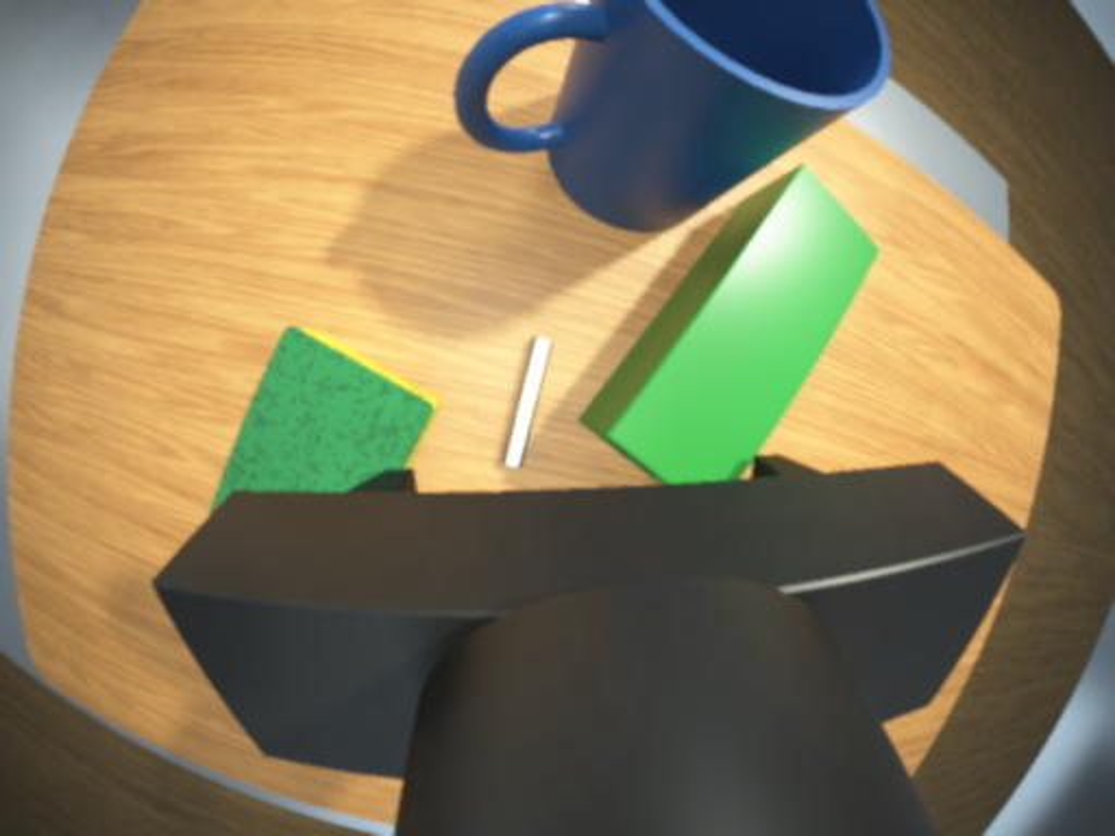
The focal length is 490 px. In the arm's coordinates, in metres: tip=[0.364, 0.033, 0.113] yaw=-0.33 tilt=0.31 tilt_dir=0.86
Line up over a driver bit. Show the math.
Driver bit: at (525, 401)
Spot straight below the gripper: (564, 451)
Error right in the picture ≈ -0.016 m
Error up in the picture ≈ 0.021 m
Picture right, in the arm's axes = (cos(yaw), sin(yaw)) = (cos(-0.33), sin(-0.33)) = (0.946, -0.324)
Picture up, in the arm's axes = (-sin(yaw), cos(yaw)) = (0.324, 0.946)
Move = error right × picture right + error up × picture up = -0.016 × (0.946, -0.324) + 0.021 × (0.324, 0.946) = (-0.008, 0.025) m
New position = tip + move = (0.364, 0.033) + (-0.008, 0.025) = (0.356, 0.058) m
Length of the move = √((-0.008)² + 0.025²) = 0.026 m
Lined up before the move (within 0.02 m)? 0.026 ≥ 0.02, so no
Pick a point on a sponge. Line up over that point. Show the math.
Sponge: at (325, 421)
Spot straight below the gripper: (564, 451)
Error right in the picture ≈ -0.084 m
Error up in the picture ≈ 0.020 m
Picture right, in the arm's axes = (cos(yaw), sin(yaw)) = (cos(-0.33), sin(-0.33)) = (0.946, -0.324)
Picture up, in the arm's axes = (-sin(yaw), cos(yaw)) = (0.324, 0.946)
Move = error right × picture right + error up × picture up = -0.084 × (0.946, -0.324) + 0.020 × (0.324, 0.946) = (-0.073, 0.046) m
New position = tip + move = (0.364, 0.033) + (-0.073, 0.046) = (0.291, 0.079) m
Length of the move = √((-0.073)² + 0.046²) = 0.086 m
Lined up before the move (within 0.02 m)? 0.086 ≥ 0.02, so no
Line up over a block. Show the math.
Block: at (737, 336)
Spot straight below the gripper: (564, 451)
Error right in the picture ≈ 0.049 m
Error up in the picture ≈ 0.042 m
Picture right, in the arm's axes = (cos(yaw), sin(yaw)) = (cos(-0.33), sin(-0.33)) = (0.946, -0.324)
Picture up, in the arm's axes = (-sin(yaw), cos(yaw)) = (0.324, 0.946)
Move = error right × picture right + error up × picture up = 0.049 × (0.946, -0.324) + 0.042 × (0.324, 0.946) = (0.060, 0.024) m
New position = tip + move = (0.364, 0.033) + (0.060, 0.024) = (0.424, 0.057) m
Length of the move = √(0.060² + 0.024²) = 0.065 m
Lined up before the move (within 0.02 m)? 0.065 ≥ 0.02, so no
